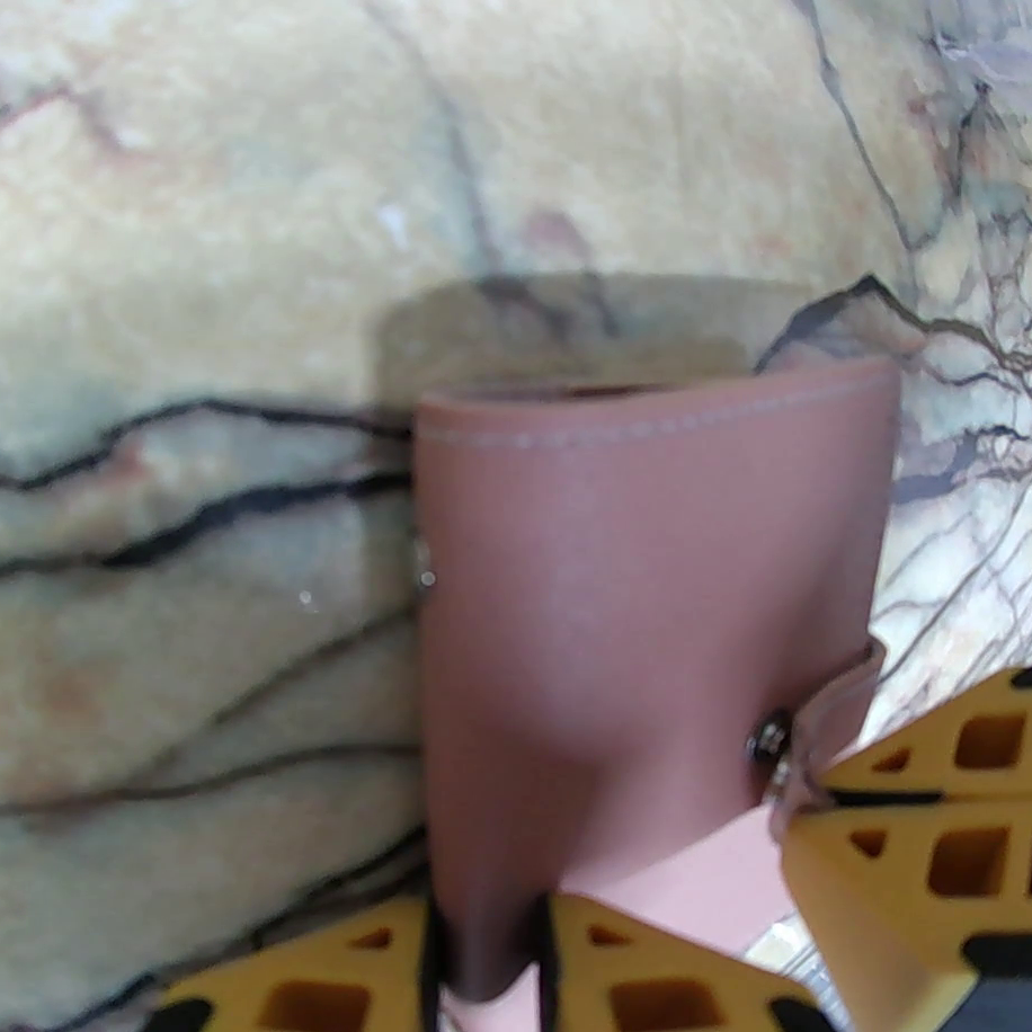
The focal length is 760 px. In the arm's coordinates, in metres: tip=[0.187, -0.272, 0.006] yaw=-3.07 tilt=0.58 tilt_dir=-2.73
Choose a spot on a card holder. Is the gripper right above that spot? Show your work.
Card holder: at (648, 583)
Where the gripper would land: (450, 899)
Error right in the image ≈ 0.013 m
Error up in the image ≈ 0.046 m
Image right, in the arm's axes = (cos(yaw), sin(yaw)) = (cos(-3.07), sin(-3.07)) = (-0.997, -0.072)
Image up, in the arm's axes = (-sin(yaw), cos(yaw)) = (0.072, -0.997)
Move = error right · image right + error up · image up = 0.013 · (-0.997, -0.072) + 0.046 · (0.072, -0.997) = (-0.010, -0.047) m
Goal = tip + move = (0.187, -0.272) + (-0.010, -0.047) = (0.177, -0.319) m
Length of the move = √((-0.010)² + (-0.047)²) = 0.048 m
Lined up (within 0.02 m)? 0.048 ≥ 0.02, so no
